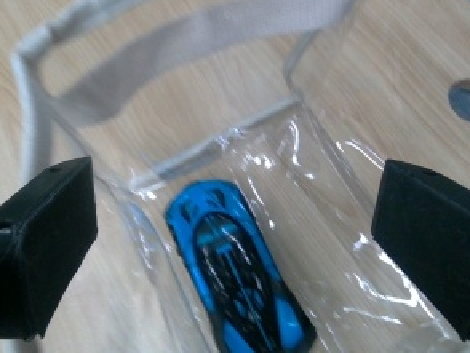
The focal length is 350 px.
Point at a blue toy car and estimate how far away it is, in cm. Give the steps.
Pixel: (258, 317)
Edge pixels: (199, 294), (271, 256)
Apparent size = sqrt((271 - 199)^2 + (294 - 256)^2) = 81 px
Real size ≈ 6.1 cm
Depth = focal length * real size / apparent size = 350 * 6.1 / 81 = 26.4 cm
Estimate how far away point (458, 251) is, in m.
0.069
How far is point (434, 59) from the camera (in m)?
0.346
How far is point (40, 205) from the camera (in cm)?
6.9
